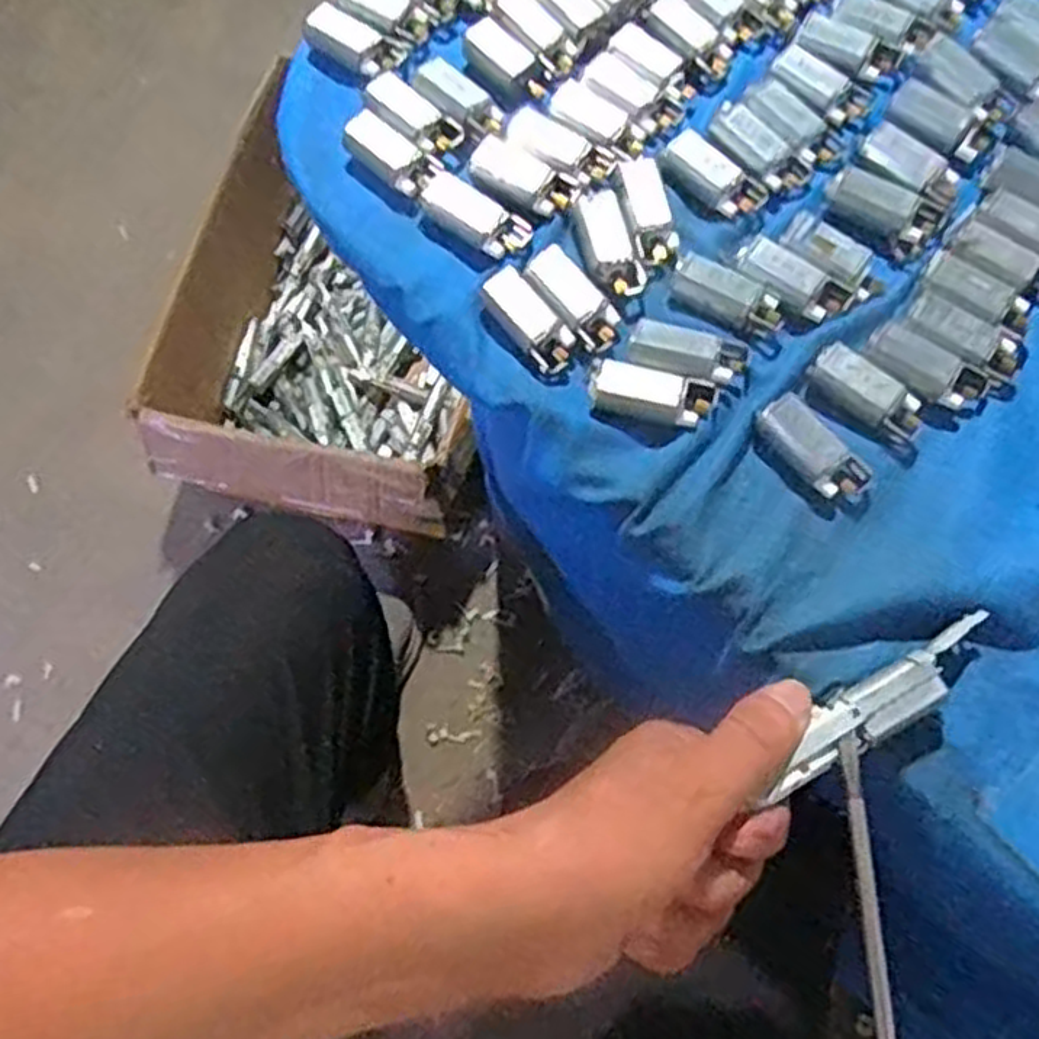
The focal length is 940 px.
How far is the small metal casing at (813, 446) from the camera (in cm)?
35.7
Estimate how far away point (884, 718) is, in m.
0.314
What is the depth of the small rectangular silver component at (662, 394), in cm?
36.4
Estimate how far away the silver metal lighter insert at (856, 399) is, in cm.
36.3
